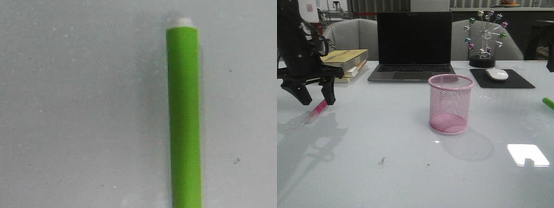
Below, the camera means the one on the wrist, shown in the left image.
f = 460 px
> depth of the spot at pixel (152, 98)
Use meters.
approximately 0.240 meters
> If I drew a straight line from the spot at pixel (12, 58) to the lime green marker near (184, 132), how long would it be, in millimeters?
approximately 94 millimeters
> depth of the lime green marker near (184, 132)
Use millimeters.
approximately 225 millimeters
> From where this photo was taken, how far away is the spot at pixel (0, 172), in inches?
approximately 9.2 inches
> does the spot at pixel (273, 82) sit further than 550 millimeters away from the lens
no
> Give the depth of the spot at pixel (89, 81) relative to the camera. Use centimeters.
approximately 23.9 centimeters
